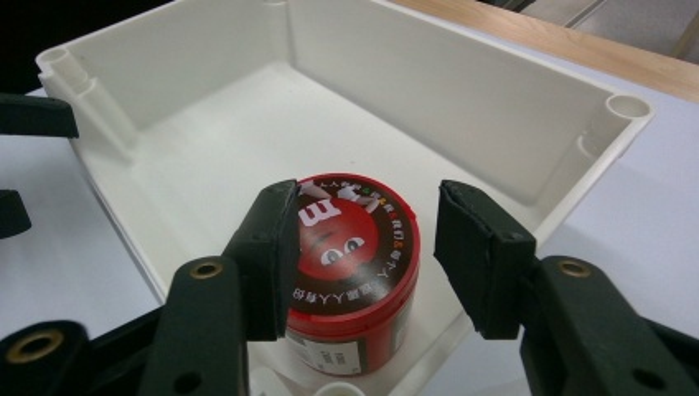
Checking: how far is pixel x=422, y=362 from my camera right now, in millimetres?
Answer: ~98 millimetres
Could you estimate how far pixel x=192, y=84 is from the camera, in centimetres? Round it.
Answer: ~30 centimetres
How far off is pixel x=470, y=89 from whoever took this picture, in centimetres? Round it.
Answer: ~22 centimetres
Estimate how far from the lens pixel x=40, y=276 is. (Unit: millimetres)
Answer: ~223 millimetres
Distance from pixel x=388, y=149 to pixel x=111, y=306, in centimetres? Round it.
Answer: ~20 centimetres
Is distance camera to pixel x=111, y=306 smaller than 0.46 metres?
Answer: yes
